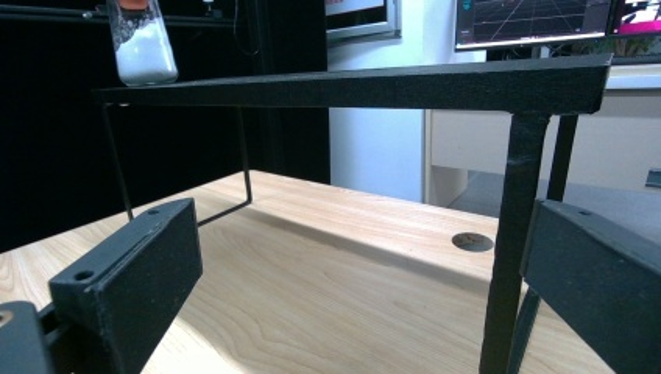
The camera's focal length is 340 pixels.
The scene depth at point column 579, row 314 is 3 inches.
